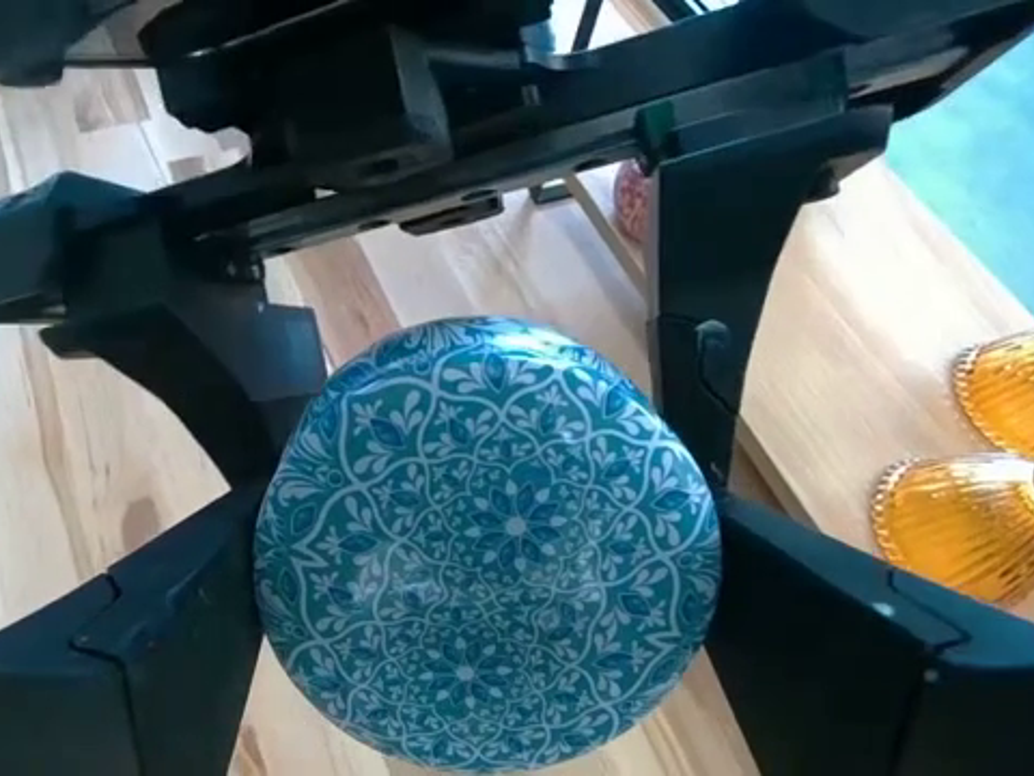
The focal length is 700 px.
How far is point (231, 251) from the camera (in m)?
0.118
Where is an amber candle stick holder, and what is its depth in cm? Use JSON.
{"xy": [979, 516], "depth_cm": 26.1}
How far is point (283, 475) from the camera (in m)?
0.086
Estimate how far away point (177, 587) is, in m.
0.070
